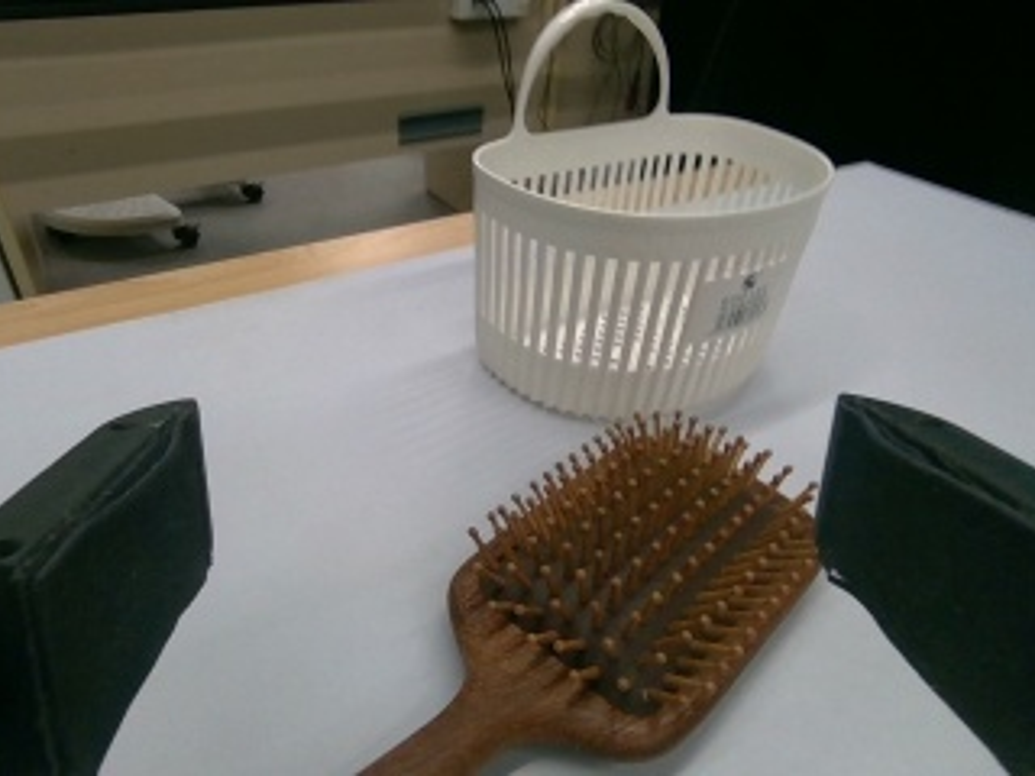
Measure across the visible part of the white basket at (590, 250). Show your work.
Physical span: about 14.8 cm
Opposite edges: (481, 148), (777, 309)
Apparent span = sqrt((777 - 481)^2 + (309 - 148)^2) = 337 px
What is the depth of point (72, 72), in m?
1.173
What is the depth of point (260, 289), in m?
0.450
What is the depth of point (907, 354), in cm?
37.0
